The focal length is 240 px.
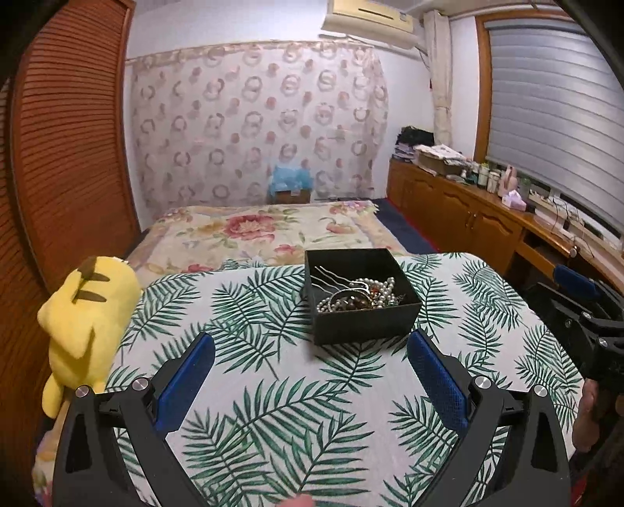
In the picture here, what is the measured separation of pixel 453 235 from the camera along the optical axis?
1.470 m

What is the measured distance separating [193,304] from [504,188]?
177.8 centimetres

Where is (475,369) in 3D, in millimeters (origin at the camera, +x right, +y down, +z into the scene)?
(209, 132, 232)

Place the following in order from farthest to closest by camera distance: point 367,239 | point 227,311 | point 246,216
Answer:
point 246,216, point 367,239, point 227,311

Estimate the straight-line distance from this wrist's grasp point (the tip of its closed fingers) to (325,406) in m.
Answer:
0.133

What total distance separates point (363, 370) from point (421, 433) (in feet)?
0.329

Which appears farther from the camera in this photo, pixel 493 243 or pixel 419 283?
pixel 493 243

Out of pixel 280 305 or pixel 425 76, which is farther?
pixel 425 76

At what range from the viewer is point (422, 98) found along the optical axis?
1.788 m

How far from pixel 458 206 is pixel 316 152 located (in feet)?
4.207

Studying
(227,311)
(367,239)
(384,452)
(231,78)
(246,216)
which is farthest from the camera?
(231,78)

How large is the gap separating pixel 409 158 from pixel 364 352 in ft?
7.015

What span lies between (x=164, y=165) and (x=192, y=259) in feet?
4.597

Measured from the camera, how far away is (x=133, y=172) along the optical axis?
5.198 feet

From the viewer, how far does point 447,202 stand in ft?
4.872

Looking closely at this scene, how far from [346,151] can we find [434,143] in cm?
83.9

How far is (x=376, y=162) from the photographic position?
6.982ft

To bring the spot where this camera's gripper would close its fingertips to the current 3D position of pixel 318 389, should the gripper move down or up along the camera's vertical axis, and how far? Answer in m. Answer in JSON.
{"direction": "down", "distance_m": 0.094}

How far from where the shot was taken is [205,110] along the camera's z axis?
154.4 cm

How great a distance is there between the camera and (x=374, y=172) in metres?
2.178

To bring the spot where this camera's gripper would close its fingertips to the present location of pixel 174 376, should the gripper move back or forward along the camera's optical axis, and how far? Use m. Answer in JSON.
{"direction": "back", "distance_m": 0.060}

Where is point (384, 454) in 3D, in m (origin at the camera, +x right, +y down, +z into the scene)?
(0.067, 0.175, 0.163)

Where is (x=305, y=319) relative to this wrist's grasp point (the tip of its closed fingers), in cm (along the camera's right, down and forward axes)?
(-0.8, 3.7, 17.9)

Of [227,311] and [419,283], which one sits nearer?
[227,311]

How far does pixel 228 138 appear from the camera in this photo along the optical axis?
5.700 ft

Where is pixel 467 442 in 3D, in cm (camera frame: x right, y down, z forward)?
(4.0, 4.6, 3.9)

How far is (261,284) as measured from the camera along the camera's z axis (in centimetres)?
36.8
